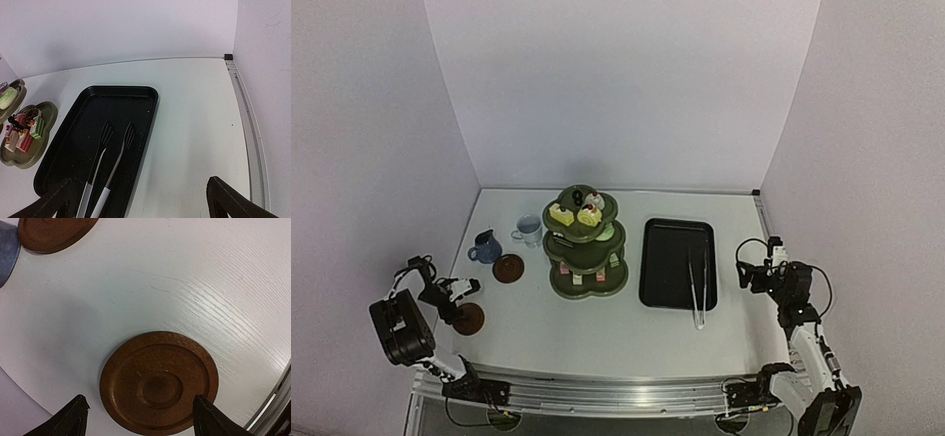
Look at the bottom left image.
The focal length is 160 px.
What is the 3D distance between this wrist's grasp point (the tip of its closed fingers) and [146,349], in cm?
4.8

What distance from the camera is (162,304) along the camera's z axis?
0.13 meters

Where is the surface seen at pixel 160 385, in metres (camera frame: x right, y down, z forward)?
(0.017, 0.055, 0.132)

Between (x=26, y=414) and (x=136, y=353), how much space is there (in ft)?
0.57

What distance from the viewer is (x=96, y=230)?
12.8 cm

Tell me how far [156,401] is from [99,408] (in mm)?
63

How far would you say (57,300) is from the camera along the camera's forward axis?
135mm

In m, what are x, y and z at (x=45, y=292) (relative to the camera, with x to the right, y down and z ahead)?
(-0.096, -0.033, 0.135)

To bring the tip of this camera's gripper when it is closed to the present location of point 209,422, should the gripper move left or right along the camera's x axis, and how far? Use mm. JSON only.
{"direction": "right", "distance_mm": 37}

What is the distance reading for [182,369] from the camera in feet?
0.42

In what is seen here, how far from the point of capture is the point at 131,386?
5.21 inches

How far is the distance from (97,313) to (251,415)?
22.2 cm

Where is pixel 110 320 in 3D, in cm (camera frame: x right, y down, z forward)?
(-2.7, -0.4, 13.5)

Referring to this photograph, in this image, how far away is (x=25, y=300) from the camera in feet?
0.45

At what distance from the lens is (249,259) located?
12.5 centimetres

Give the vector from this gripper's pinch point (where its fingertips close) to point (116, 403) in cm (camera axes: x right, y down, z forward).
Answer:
(-2.2, 2.2, 4.0)

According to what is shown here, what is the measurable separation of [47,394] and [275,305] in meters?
0.28

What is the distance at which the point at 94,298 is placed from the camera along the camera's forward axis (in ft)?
0.44

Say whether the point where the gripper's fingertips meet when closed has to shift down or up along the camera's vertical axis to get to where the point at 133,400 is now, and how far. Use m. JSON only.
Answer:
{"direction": "down", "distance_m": 0.018}

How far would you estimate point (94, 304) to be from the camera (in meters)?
0.13

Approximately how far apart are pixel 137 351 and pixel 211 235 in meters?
0.13
